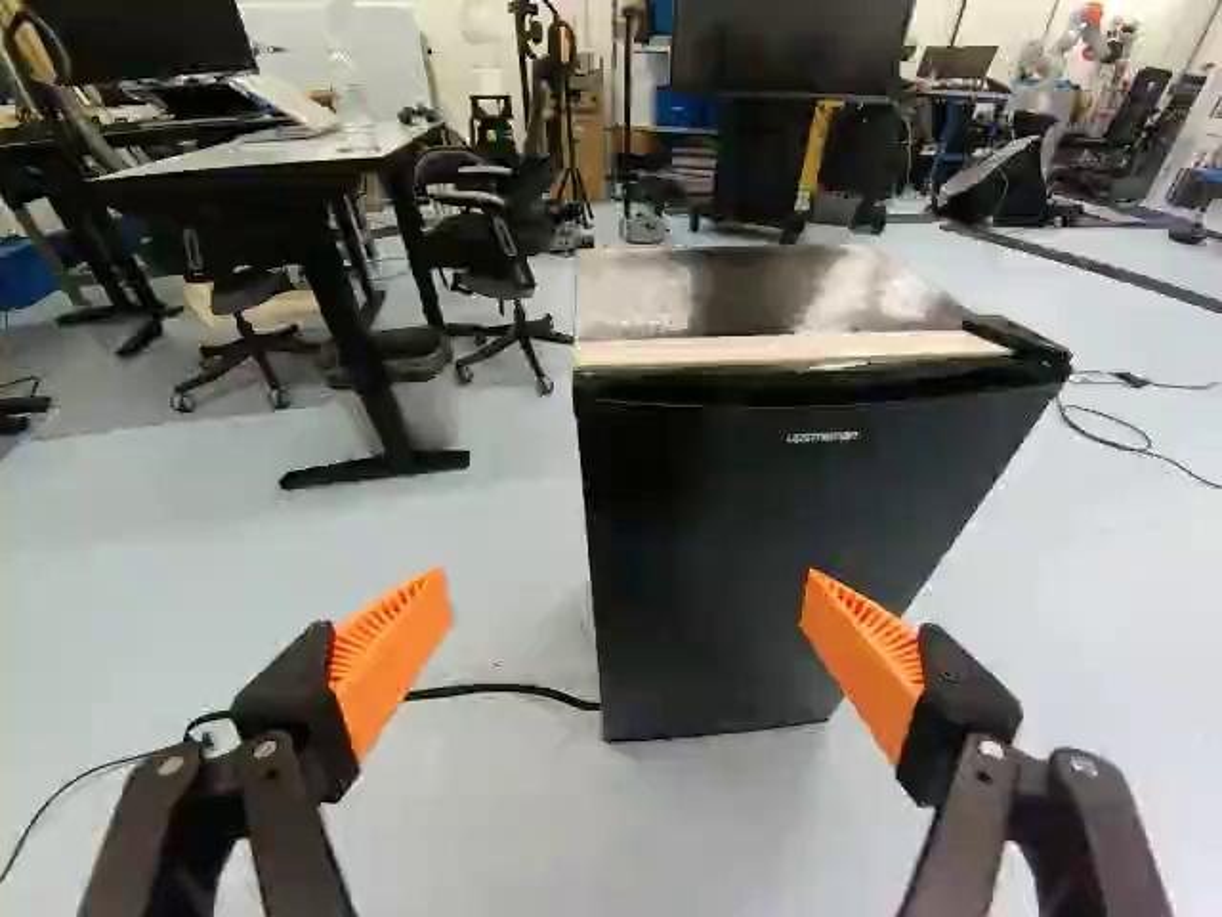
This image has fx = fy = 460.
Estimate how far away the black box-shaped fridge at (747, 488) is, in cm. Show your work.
Physical size ≈ 45.8 cm
Endpoints: (582, 499), (1004, 473)
Apparent size = √((1004 − 582)² + (499 − 473)²) = 423 px
Distance from the camera = focal length × physical size ÷ apparent size = 460 × 45.8 ÷ 423 = 49.8 cm
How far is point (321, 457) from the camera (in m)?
1.428
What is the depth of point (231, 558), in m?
1.115
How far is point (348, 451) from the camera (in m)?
1.451
